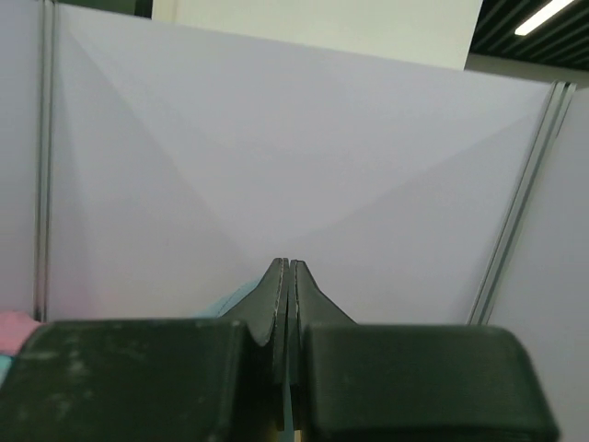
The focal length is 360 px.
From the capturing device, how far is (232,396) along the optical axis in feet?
0.12

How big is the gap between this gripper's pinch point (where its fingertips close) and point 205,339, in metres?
0.12

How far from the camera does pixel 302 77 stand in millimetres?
826

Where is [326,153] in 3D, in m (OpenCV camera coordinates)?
(0.071, -0.158, 0.848)

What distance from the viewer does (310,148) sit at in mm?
855

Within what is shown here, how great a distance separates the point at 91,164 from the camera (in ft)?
3.23

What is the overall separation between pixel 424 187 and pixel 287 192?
12.63 inches

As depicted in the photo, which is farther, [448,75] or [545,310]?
[448,75]

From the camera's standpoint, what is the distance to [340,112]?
0.82 meters

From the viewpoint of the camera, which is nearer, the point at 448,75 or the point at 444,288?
the point at 448,75

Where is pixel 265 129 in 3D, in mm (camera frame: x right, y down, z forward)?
(-73, -220, 868)

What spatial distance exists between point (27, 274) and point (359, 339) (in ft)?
4.24

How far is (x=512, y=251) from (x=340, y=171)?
419 millimetres

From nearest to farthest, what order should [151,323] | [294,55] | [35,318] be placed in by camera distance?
[151,323] → [294,55] → [35,318]

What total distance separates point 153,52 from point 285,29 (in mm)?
347

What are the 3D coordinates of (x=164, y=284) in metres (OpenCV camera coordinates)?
(-0.370, 0.181, 1.011)

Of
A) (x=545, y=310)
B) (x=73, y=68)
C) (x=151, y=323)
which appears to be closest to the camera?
(x=151, y=323)

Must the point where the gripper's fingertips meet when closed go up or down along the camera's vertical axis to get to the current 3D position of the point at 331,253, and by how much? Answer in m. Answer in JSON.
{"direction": "down", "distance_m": 0.064}

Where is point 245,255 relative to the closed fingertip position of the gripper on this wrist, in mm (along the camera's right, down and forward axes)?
(-129, 73, 793)

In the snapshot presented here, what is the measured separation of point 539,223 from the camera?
2.340ft

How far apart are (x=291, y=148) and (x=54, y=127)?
2.203ft

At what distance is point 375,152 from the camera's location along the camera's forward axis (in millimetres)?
824

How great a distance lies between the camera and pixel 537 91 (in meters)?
0.73

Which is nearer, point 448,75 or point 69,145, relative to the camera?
point 448,75

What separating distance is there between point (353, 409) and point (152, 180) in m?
1.01

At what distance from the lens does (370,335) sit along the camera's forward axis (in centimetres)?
3.4

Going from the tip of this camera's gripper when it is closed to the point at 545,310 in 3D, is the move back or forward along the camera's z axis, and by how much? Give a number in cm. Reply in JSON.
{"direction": "forward", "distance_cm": 47.7}
